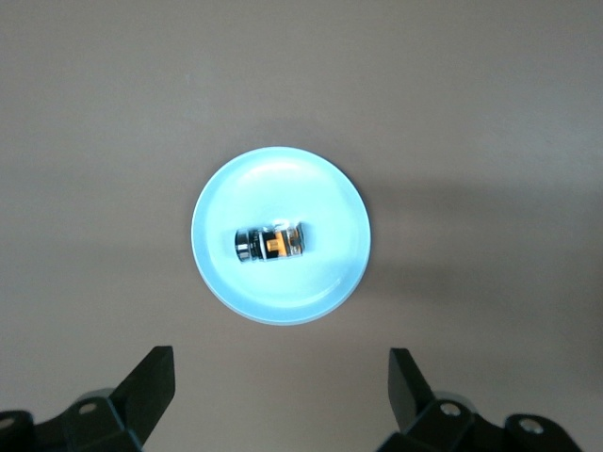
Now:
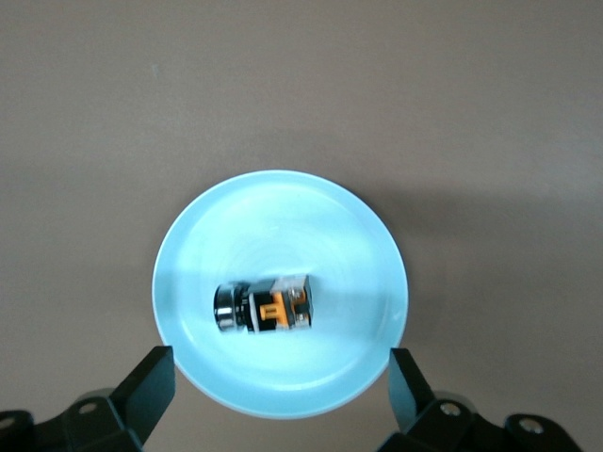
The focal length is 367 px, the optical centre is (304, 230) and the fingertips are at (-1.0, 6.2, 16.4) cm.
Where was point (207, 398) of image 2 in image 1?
[231, 312]
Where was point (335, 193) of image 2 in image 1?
[319, 163]
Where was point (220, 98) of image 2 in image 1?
[235, 97]
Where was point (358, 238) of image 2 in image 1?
[337, 197]
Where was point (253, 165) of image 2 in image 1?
[259, 144]
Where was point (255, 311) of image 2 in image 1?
[263, 245]
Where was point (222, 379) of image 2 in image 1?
[242, 298]
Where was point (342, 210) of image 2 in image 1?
[325, 176]
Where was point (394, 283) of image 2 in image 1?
[361, 230]
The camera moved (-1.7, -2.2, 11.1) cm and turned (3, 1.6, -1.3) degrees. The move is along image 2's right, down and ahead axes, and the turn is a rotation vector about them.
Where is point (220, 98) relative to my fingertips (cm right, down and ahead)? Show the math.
Same point in image 1: (235, 97)
Lens distortion: small
Corrected for the turn = (235, 97) rotated by (-3, -1.6, 1.3) degrees = (228, 116)
Disparity in y = 116 − 98 = 18 px
Pixels from centre = 116 − 230 = -114 px
Depth = (focal length × move down − pixels from centre × move ahead) ÷ disparity = (367 × (-2.2) − (-114) × 11.1) ÷ 18 = (-807.4 − (-1265.4)) ÷ 18 = 458 ÷ 18 = 25.4 cm
Right of the camera = (x − centre x) × depth ÷ focal length = (220 − 304) × 25.4 ÷ 367 = -5.8 cm
Down from the camera = (y − centre y) × depth ÷ focal length = (98 − 230) × 25.4 ÷ 367 = -9.1 cm
Offset = (right, down, depth) − fingertips = (-5.8, -9.1, 25.4) − (-1.0, 6.2, 16.4) = (-4.8, -15.3, 9.0) cm
Is that point where the fingertips would close? no
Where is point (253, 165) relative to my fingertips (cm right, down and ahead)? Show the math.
Same point in image 1: (259, 144)
Lens distortion: small
Corrected for the turn = (259, 144) rotated by (-3, -1.6, 1.3) degrees = (251, 163)
Disparity in x = 251 − 253 = -2 px, too small to triangulate
Estimated depth ≈ 27.1 cm
Right of the camera = (x − centre x) × depth ÷ focal length = (253 − 304) × 27.1 ÷ 367 = -3.8 cm
Down from the camera = (y − centre y) × depth ÷ focal length = (165 − 230) × 27.1 ÷ 367 = -4.8 cm
Offset = (right, down, depth) − fingertips = (-3.8, -4.8, 27.1) − (-1.0, 6.2, 16.4) = (-2.8, -11.0, 10.7) cm
Is that point where the fingertips would close? no
